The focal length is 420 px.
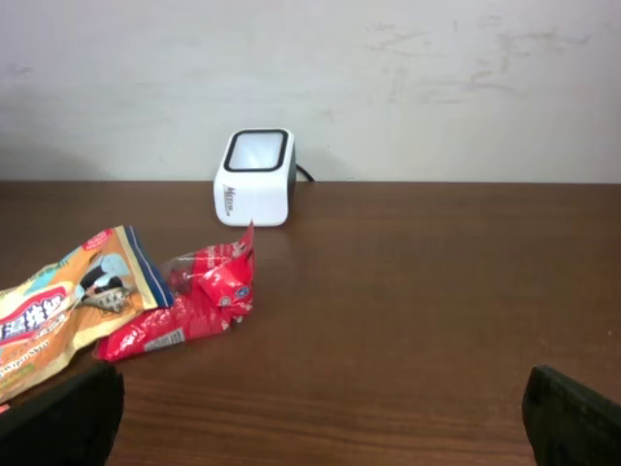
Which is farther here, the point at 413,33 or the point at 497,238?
the point at 413,33

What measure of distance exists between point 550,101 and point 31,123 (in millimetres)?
773

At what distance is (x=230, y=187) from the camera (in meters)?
0.50

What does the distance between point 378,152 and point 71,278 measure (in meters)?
0.42

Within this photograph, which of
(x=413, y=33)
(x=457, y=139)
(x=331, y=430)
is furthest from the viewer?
(x=457, y=139)

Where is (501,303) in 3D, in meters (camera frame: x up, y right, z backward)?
(-0.063, 0.170, -0.369)

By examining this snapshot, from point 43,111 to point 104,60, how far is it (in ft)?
0.48

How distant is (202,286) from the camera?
1.135 feet

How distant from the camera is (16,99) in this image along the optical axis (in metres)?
0.66

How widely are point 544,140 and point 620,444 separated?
0.59 meters

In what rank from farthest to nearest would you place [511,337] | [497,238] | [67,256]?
1. [497,238]
2. [67,256]
3. [511,337]

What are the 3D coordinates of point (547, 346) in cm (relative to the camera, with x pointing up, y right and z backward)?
(-8.9, 18.6, -32.3)

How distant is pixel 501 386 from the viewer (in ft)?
0.96

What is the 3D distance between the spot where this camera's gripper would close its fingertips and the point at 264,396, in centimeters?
22.3

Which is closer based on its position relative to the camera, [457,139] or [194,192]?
[457,139]

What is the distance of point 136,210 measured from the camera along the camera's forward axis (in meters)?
0.59

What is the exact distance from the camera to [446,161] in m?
0.60

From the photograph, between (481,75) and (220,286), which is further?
(481,75)

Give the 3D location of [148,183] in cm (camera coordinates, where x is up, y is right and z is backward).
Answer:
(8.1, -26.2, -68.5)

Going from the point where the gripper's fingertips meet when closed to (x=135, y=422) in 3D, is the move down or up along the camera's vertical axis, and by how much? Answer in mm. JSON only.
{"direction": "down", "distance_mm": 95}

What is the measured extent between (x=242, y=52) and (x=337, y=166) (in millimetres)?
206

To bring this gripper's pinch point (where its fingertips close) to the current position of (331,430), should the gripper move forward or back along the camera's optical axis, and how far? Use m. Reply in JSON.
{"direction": "forward", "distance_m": 0.178}

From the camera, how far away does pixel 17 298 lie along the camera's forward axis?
347mm

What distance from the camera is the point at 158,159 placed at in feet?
2.21

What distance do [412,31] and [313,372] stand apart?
433mm

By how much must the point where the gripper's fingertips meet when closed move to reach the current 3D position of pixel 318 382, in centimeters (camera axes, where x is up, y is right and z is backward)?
(-7.5, 0.4, -21.3)

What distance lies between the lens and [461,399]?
0.29 meters
